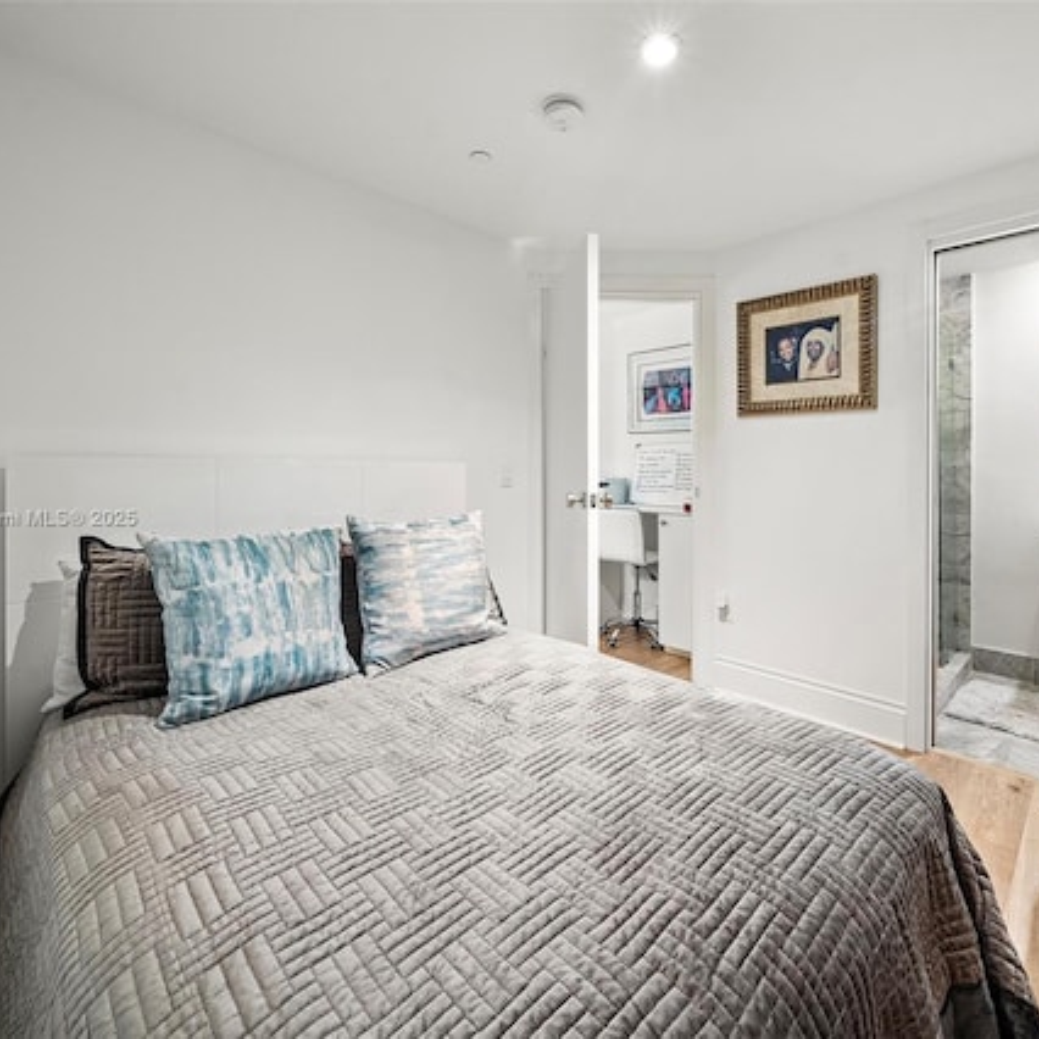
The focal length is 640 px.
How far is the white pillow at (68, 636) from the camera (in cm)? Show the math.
Edge pixels: (75, 561), (58, 709)
Actual span ≈ 37.2 cm
Span in pixels = √((75 - 58)² + (709 - 561)²) = 149 px
Depth = focal length × actual span / span in pixels = 640 × 37.2 / 149 = 159.8 cm
